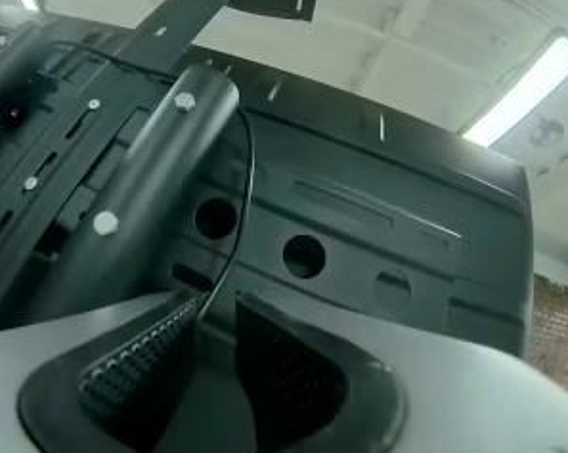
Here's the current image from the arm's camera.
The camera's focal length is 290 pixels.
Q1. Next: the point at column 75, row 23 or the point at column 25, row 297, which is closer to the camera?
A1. the point at column 25, row 297

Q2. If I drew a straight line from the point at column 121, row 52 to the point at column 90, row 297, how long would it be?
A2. 24 centimetres

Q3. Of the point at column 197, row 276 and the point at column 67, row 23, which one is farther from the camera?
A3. the point at column 67, row 23

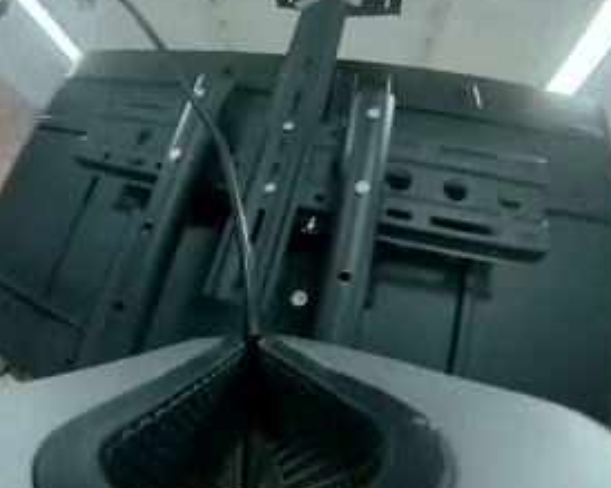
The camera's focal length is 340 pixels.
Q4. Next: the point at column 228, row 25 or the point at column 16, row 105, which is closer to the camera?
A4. the point at column 228, row 25

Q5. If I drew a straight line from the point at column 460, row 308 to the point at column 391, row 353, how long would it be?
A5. 10 centimetres

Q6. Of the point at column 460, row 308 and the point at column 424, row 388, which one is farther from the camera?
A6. the point at column 460, row 308

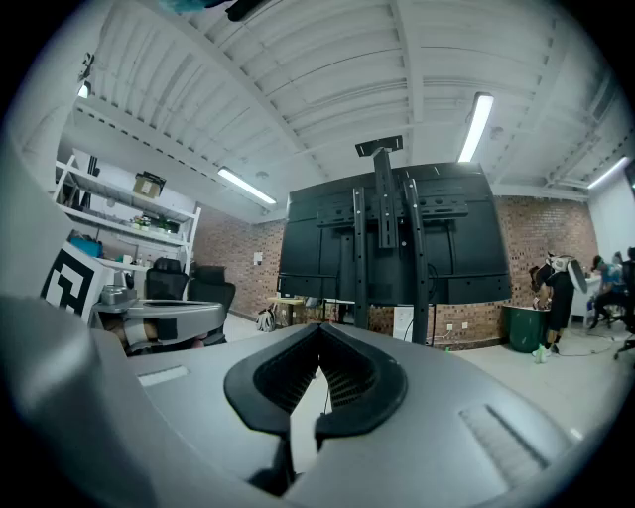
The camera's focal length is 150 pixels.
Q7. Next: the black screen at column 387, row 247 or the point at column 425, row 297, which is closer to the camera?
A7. the point at column 425, row 297

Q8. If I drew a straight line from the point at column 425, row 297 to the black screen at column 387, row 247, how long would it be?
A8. 22 centimetres

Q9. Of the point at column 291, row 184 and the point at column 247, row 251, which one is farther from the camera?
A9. the point at column 247, row 251

